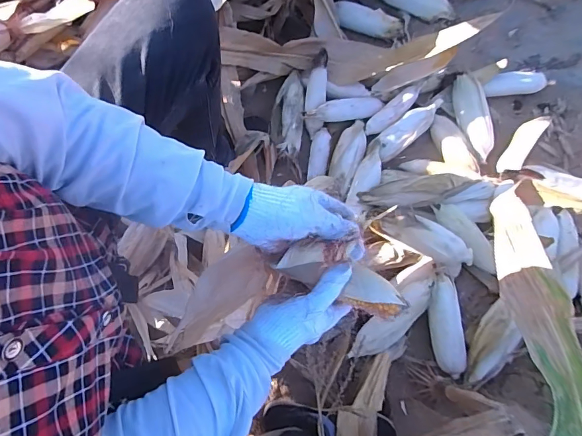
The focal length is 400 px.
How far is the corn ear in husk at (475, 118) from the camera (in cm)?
94.1
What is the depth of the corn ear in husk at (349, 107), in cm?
93.8
